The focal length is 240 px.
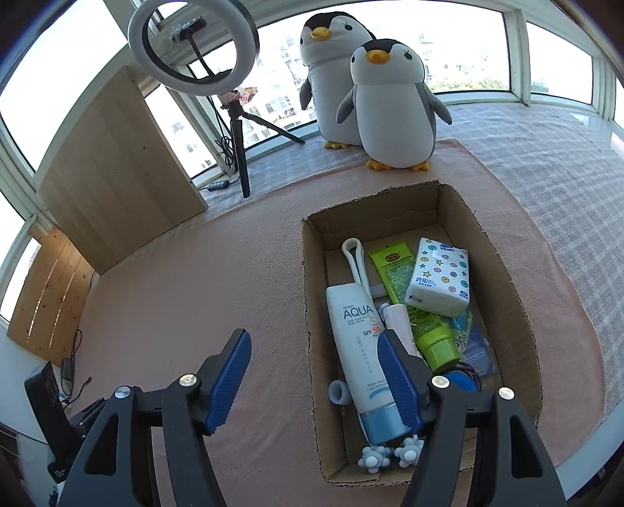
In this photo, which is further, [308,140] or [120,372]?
[308,140]

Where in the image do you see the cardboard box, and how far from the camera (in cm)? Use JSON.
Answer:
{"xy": [503, 281], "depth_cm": 15.5}

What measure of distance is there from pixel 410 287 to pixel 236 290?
23.8 cm

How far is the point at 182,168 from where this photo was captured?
42.8cm

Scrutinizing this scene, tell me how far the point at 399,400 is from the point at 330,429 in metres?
0.115

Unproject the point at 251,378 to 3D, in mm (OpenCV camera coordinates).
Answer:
(-71, 124, 250)

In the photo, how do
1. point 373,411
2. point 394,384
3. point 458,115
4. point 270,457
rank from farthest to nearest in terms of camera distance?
point 458,115 > point 270,457 > point 373,411 > point 394,384

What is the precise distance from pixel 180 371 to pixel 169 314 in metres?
0.113

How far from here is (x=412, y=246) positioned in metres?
0.264

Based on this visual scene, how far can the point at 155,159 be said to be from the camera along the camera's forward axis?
1.297 ft

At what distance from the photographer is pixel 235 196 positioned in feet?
1.576

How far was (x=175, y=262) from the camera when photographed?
0.432 m

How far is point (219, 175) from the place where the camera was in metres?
0.564

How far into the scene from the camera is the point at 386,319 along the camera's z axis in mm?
197

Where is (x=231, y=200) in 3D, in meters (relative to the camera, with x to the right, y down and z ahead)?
(-0.173, -0.149, 0.477)

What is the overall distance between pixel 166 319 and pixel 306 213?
299 mm

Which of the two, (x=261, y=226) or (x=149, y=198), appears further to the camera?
(x=149, y=198)

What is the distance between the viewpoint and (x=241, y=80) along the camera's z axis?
0.288m
